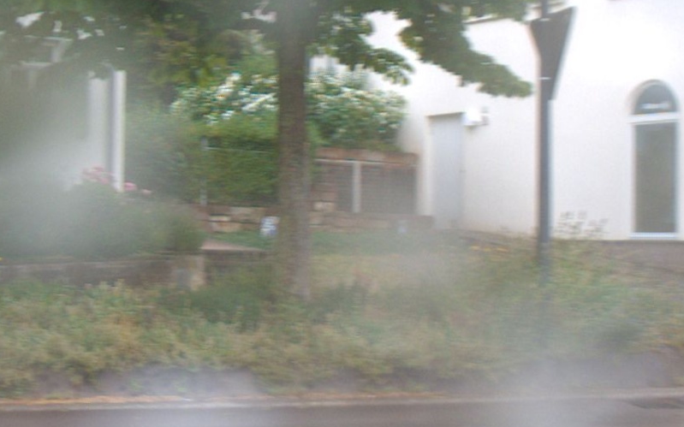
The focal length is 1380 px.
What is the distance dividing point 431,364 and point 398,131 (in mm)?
16532

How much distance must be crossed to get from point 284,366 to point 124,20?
13.1 ft

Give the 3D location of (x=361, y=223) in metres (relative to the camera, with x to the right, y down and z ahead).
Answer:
(0.33, 0.17, 24.20)

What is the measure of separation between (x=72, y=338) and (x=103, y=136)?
8643 millimetres

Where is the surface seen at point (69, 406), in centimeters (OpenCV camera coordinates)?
(-212, 145, 1067)

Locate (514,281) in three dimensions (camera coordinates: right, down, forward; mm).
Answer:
(1468, 551, 12173)

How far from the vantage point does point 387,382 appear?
11.2m

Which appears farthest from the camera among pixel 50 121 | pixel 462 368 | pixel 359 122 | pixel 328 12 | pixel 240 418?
pixel 359 122

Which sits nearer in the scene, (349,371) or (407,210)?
(349,371)

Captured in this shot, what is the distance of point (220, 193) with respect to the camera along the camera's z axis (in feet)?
75.1

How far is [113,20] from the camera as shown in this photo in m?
11.5

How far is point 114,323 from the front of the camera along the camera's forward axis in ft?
36.3

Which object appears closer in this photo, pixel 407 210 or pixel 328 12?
pixel 328 12

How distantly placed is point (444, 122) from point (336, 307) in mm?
14691

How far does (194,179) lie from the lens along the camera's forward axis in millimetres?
22642

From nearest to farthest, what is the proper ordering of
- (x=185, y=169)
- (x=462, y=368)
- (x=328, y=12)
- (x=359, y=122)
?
(x=462, y=368), (x=328, y=12), (x=185, y=169), (x=359, y=122)

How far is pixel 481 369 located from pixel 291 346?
60.8 inches

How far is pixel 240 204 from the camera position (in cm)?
2313

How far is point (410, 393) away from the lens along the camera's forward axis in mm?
11303

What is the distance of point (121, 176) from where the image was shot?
19.7 meters

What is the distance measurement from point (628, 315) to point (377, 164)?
48.5ft

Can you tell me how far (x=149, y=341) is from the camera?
11.5 metres

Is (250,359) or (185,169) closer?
(250,359)
